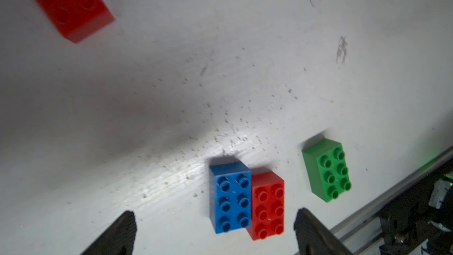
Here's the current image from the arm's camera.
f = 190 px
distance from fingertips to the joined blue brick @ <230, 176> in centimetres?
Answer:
6.0
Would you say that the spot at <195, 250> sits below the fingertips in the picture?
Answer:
yes
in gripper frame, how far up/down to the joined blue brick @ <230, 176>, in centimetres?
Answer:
down 2.6
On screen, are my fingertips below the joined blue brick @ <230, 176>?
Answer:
yes
